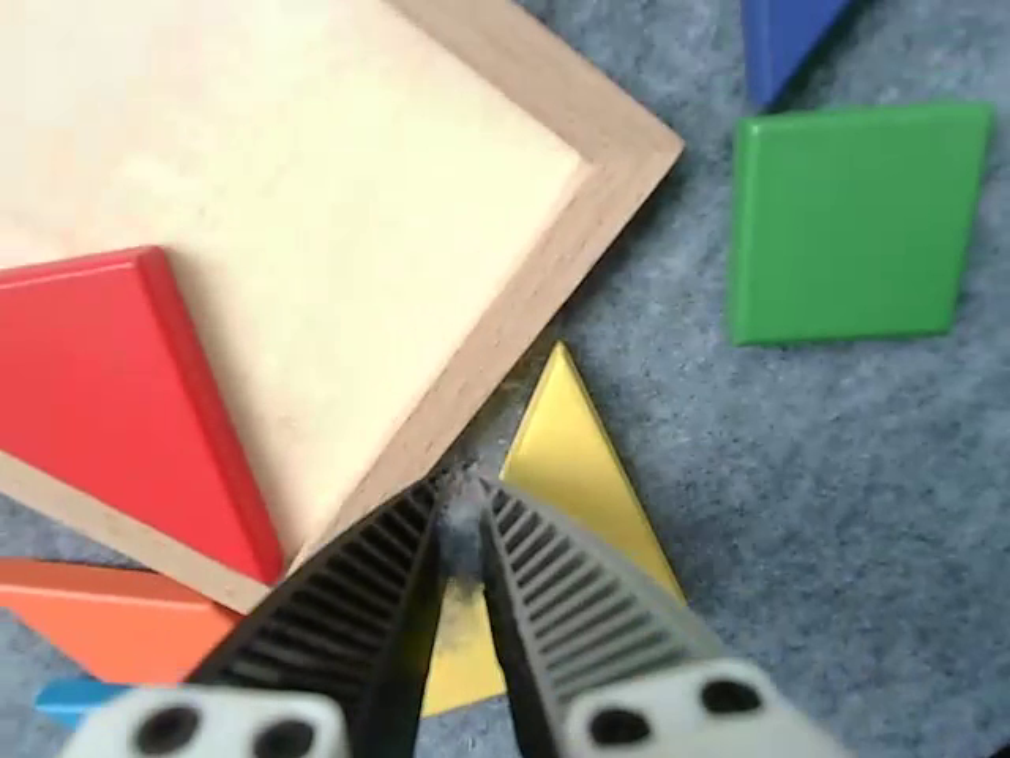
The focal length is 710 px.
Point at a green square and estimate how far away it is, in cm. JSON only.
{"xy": [852, 221], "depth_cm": 10.4}
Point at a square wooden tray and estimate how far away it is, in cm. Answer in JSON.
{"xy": [600, 176], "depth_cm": 10.7}
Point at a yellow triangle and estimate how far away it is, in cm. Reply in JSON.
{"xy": [568, 458], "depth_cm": 12.8}
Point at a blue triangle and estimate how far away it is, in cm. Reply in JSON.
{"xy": [789, 32], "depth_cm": 9.4}
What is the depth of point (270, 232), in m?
0.115
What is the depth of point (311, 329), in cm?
12.3
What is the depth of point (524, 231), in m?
0.114
